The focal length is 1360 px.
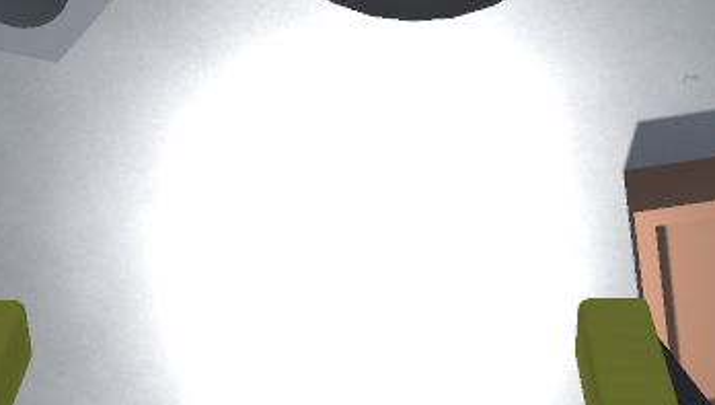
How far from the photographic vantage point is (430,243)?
312mm

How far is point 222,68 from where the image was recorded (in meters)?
0.291

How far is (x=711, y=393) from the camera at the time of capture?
0.327 m

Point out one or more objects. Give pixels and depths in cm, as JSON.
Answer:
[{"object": "nut", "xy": [1, 1], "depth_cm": 27.5}]

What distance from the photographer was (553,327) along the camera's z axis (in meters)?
0.323

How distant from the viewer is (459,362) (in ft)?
1.080

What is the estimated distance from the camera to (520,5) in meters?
0.280
